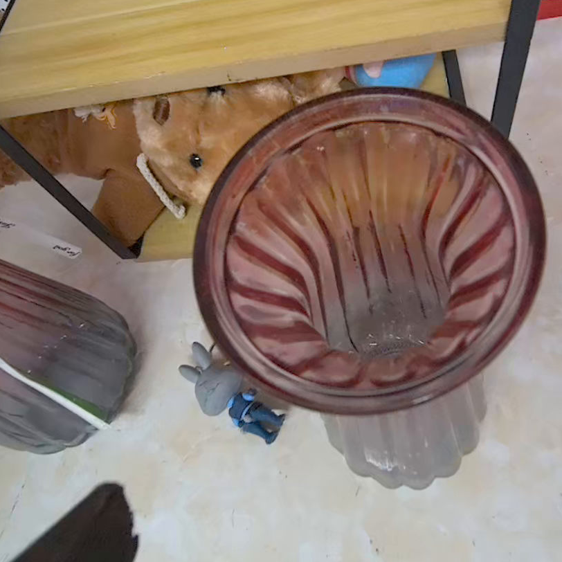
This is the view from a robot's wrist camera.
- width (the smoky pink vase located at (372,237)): 9.3 cm
